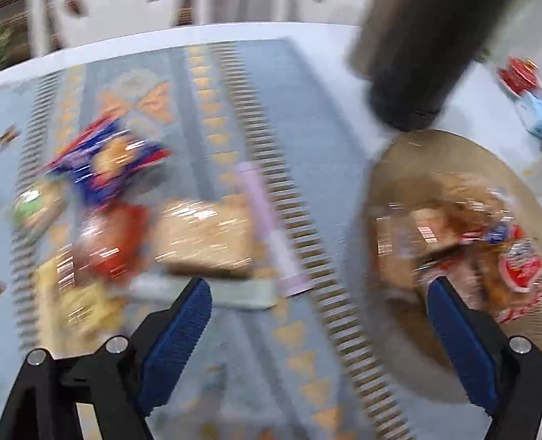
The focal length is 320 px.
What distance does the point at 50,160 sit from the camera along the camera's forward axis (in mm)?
291

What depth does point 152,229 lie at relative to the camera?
27.6 cm

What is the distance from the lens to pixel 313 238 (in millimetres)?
296

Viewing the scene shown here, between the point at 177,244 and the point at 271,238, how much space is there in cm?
9.1

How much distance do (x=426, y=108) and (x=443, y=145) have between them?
0.071 metres

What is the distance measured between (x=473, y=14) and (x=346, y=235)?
26.4cm

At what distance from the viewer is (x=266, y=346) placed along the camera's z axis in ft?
0.799

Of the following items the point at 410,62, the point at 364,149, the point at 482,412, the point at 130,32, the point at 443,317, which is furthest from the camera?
the point at 130,32

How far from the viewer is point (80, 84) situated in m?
0.350

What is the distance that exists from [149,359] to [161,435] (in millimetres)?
188

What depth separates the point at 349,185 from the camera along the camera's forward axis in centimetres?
33.2

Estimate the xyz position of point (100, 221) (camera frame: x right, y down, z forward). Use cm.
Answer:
(-14.6, 0.3, 24.0)

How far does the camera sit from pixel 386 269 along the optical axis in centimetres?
23.6

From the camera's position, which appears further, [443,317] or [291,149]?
[291,149]

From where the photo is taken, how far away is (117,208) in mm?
253

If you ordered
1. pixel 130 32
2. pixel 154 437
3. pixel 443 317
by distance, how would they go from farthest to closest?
pixel 130 32 → pixel 154 437 → pixel 443 317

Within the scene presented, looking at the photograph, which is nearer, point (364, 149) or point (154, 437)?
point (154, 437)

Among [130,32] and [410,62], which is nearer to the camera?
[410,62]

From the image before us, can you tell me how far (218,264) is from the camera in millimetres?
236

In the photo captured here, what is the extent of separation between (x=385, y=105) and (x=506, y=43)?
58.0 cm

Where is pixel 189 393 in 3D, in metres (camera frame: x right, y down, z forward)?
(-0.068, 0.136, 0.216)

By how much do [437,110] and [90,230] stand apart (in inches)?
16.25

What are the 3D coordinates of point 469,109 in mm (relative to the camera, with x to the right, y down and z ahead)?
(357, -200, 466)
